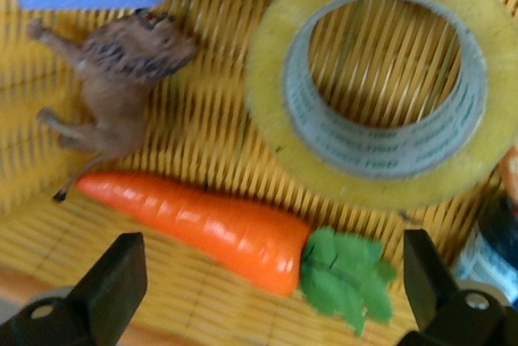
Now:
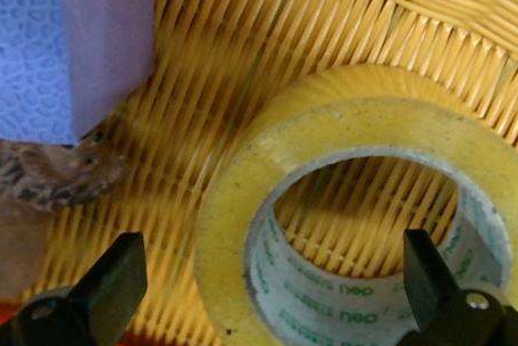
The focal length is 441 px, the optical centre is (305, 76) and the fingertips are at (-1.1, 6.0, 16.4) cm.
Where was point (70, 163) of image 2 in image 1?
[154, 42]
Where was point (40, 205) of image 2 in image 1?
[137, 78]
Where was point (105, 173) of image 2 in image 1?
[178, 50]
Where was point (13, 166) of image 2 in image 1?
[115, 49]
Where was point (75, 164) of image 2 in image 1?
[157, 42]
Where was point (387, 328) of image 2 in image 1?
[404, 152]
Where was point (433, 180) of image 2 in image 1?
[440, 40]
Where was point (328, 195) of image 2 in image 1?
[354, 63]
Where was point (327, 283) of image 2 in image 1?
[358, 131]
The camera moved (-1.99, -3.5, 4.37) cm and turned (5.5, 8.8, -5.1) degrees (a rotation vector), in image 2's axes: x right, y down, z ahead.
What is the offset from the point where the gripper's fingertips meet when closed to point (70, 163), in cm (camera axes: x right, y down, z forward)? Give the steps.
In image 1: (154, 42)
Lens distortion: small
Corrected for the turn = (154, 42) rotated by (-5.5, -8.8, 5.1) degrees = (76, 66)
Disparity in y = 66 - 163 = -97 px
Pixels from centre = 66 - 76 = -10 px
Depth = (focal length × move down - pixels from centre × move ahead) / disparity = (441 × (-3.5) - (-10) × 4.37) / (-97) = (-1543.5 - (-43.7)) / (-97) = -1499.8 / (-97) = 15.5 cm
Right of the camera = (x - centre x) × depth / focal length = (70 - 305) × 15.5 / 441 = -8.3 cm
Down from the camera = (y - centre y) × depth / focal length = (163 - 76) × 15.5 / 441 = 3.1 cm
Offset = (right, down, depth) - fingertips = (-8.3, 3.1, 15.5) - (-1.1, 6.0, 16.4) = (-7.2, -2.9, -0.9) cm
Would closing now pinch that exact spot? no
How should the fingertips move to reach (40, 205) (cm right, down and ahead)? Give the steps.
In image 1: (137, 78)
Lens distortion: small
Corrected for the turn = (137, 78) rotated by (-5.5, -8.8, 5.1) degrees = (52, 103)
Disparity in y = 103 - 205 = -102 px
Pixels from centre = 103 - 76 = 27 px
Depth = (focal length × move down - pixels from centre × move ahead) / disparity = (441 × (-3.5) - 27 × 4.37) / (-102) = (-1543.5 - 117.99) / (-102) = -1661.49 / (-102) = 16.3 cm
Right of the camera = (x - centre x) × depth / focal length = (40 - 305) × 16.3 / 441 = -9.8 cm
Down from the camera = (y - centre y) × depth / focal length = (205 - 76) × 16.3 / 441 = 4.8 cm
Offset = (right, down, depth) - fingertips = (-9.8, 4.8, 16.3) - (-1.1, 6.0, 16.4) = (-8.7, -1.2, -0.1) cm
Would closing now pinch that exact spot? no
